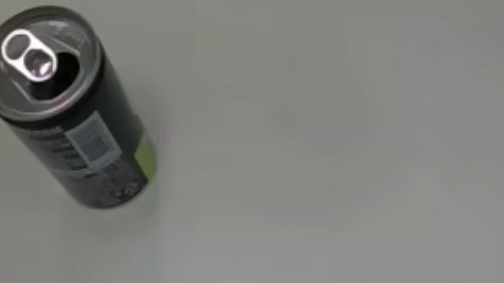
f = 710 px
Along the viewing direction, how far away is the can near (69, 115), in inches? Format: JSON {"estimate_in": 11.2}
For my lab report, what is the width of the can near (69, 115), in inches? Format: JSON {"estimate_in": 1.9}
